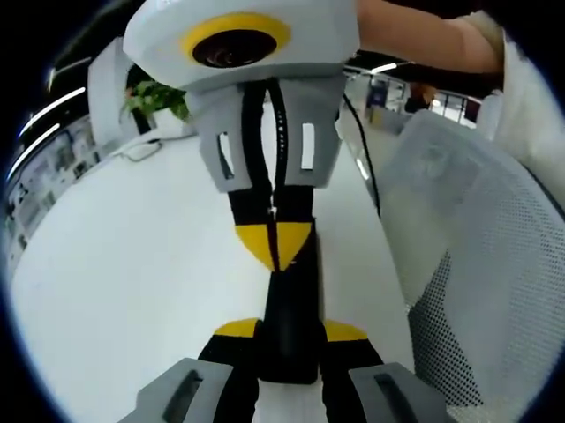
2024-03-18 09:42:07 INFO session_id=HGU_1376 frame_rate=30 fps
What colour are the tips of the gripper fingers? Yellow
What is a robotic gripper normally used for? Grasping and moving objects
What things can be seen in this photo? There are two grippers, a long dark object, a table, a potted plant, a mesh-backed chair and part of a person's arm.
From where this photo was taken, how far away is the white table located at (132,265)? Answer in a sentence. I'd say 16.5 cm.
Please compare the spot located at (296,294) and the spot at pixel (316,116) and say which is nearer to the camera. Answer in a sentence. That would be the spot at pixel (316,116).
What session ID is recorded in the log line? The session ID is HGU_1376.
